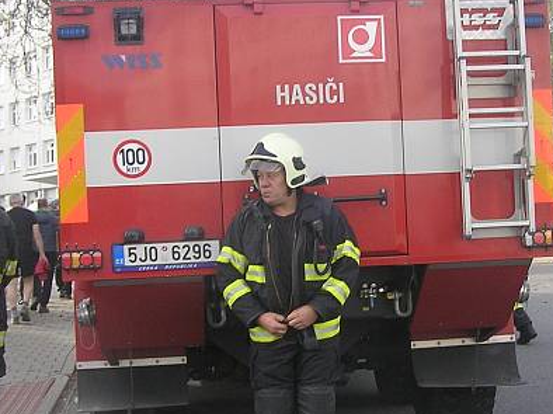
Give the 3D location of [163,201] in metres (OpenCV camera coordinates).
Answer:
(-0.58, -0.03, 5.64)

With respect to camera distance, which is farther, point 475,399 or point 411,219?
point 475,399

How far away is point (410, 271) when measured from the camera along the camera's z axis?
593 cm

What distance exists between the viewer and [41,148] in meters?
63.9

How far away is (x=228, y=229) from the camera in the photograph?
5372 mm

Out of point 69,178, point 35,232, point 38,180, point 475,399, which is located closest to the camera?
point 69,178

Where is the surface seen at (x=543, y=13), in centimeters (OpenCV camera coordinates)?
(143, -104, 572)

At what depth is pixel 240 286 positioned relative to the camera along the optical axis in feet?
17.1

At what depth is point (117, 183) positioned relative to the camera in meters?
5.62

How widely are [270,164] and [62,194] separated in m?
1.14

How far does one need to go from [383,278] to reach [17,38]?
10544 millimetres

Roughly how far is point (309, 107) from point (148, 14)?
0.96m

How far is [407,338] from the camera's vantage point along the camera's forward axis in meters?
6.47

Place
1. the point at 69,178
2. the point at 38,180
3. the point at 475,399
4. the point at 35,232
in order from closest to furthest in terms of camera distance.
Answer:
the point at 69,178
the point at 475,399
the point at 35,232
the point at 38,180

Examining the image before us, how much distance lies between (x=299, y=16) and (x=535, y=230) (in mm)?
1684

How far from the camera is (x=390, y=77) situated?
5712mm

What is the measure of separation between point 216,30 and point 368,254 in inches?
55.9

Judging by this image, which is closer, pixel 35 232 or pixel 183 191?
pixel 183 191

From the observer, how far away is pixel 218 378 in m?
7.05

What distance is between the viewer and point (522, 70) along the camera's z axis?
5579 mm

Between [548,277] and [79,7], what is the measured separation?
47.2 ft

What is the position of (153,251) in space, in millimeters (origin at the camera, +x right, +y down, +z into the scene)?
(-625, 231, 5595)
